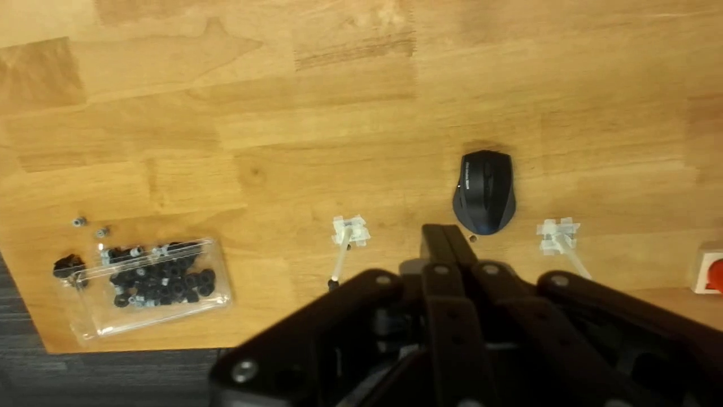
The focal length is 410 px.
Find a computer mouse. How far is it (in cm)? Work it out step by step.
Position in the image: (484, 191)
Edge pixels: (484, 150), (484, 235)
Apparent size = 235 − 150 = 85 px
Actual size ≈ 10.5 cm
Depth = focal length × actual size ÷ apparent size = 410 × 10.5 ÷ 85 = 50.6 cm
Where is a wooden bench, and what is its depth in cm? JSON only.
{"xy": [349, 142], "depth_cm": 49.6}
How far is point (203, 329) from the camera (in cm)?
62.5
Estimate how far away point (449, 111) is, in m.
0.47
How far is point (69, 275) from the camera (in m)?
0.60
